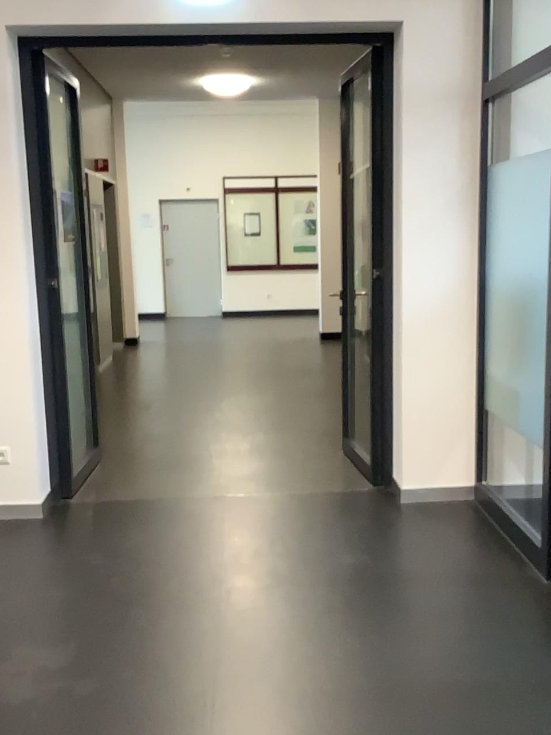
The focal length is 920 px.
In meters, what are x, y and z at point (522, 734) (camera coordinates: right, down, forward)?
(0.71, 1.06, 2.62)

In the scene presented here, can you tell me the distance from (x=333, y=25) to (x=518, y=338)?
1.81 metres

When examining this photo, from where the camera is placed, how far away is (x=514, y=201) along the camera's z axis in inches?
182

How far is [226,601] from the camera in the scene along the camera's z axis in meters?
3.64

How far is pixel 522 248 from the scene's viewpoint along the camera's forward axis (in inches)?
181

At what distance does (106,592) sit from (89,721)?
1.01 m

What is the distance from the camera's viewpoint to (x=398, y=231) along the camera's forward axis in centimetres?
469

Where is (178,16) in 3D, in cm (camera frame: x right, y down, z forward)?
(-46, -169, 450)

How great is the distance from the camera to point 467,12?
461cm

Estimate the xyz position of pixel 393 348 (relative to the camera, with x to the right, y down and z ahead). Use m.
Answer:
(0.60, -0.10, 4.67)

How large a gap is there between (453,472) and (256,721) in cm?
244

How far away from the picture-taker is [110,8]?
4.49 meters

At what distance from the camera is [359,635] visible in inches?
130

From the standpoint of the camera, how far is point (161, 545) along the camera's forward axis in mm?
4283

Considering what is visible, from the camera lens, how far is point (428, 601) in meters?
3.59

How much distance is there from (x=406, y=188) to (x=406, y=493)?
62.9 inches
